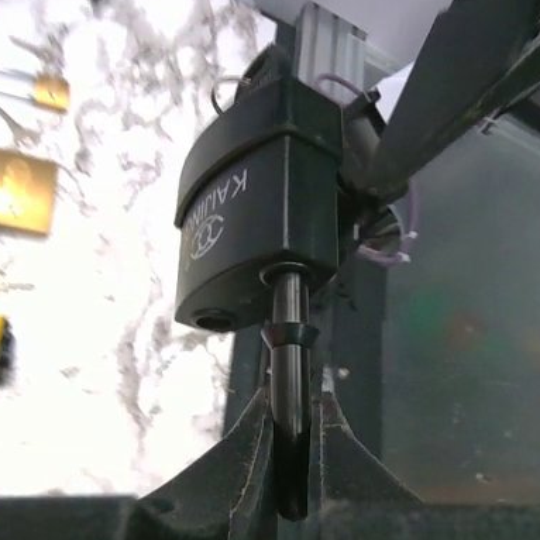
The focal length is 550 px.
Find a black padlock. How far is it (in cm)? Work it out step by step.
Pixel: (257, 188)
Endpoints: (253, 323), (262, 84)
Apparent span = sqrt((262 - 253)^2 + (323 - 84)^2) = 239 px
Real span: about 5.9 cm
Depth = focal length * real span / apparent span = 550 * 5.9 / 239 = 13.6 cm
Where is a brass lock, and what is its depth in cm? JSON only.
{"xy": [16, 191], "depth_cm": 42.3}
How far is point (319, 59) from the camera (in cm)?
68.1
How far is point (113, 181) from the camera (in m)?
0.484
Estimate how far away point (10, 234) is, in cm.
42.3
